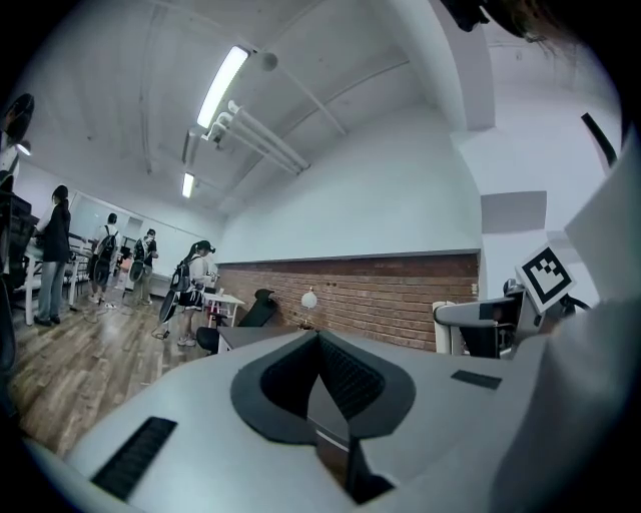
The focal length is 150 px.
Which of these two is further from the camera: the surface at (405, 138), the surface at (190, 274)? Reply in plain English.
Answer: The surface at (190, 274) is farther.
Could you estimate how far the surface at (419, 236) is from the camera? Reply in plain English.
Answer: Approximately 2.8 ft.
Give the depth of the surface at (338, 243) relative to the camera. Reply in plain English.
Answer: Maybe 4.2 ft.
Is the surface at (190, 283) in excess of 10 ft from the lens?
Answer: No
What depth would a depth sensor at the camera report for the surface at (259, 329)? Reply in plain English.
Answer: Estimated at 3.6 ft.
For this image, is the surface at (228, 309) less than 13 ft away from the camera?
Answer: Yes
